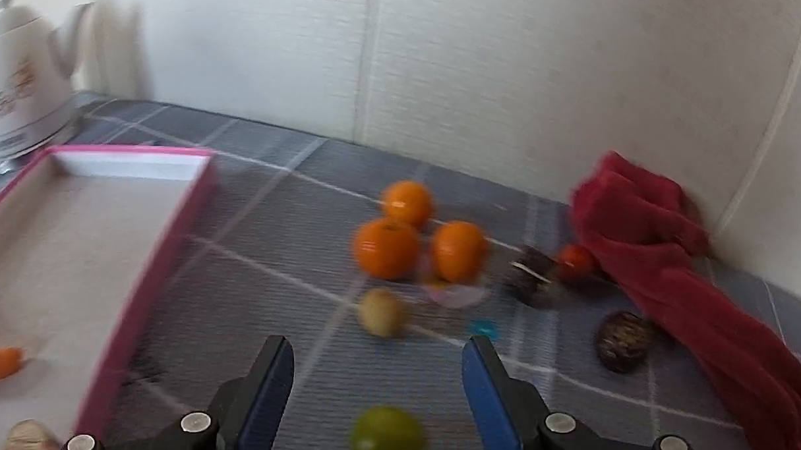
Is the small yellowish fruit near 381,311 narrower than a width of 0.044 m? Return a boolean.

true

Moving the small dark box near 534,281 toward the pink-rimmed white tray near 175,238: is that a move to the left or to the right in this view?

left

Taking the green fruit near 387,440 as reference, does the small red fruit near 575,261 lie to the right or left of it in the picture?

right

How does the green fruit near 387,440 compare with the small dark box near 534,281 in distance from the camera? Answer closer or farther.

closer

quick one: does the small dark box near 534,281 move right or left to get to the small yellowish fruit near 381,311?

left

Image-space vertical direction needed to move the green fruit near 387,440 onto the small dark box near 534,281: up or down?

up

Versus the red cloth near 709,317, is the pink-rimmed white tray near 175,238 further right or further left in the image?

left

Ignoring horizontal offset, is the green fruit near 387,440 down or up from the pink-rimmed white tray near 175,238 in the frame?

down

